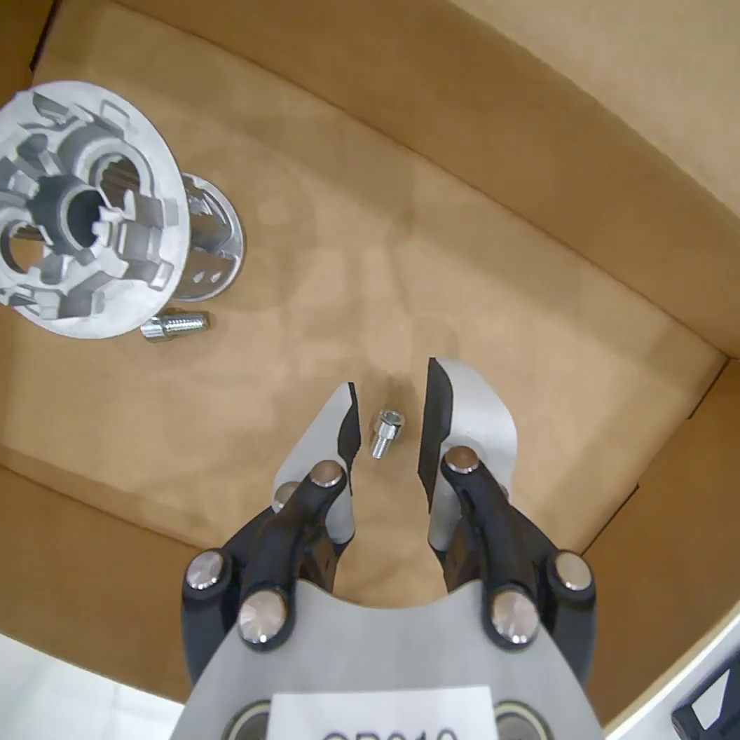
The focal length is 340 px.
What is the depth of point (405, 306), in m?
0.139
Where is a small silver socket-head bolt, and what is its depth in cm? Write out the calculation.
Location: (388, 432)
Opposite edges: (380, 458), (393, 410)
Size in the image = sqrt((393 - 380)^2 + (458 - 410)^2) = 50 px
Physical size: about 2.2 cm
Depth = focal length * physical size / size in the image = 340 * 2.2 / 50 = 15.0 cm
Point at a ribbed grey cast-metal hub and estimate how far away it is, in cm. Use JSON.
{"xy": [72, 217], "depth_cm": 7.4}
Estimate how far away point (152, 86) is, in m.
0.114
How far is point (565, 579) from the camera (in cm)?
6.5
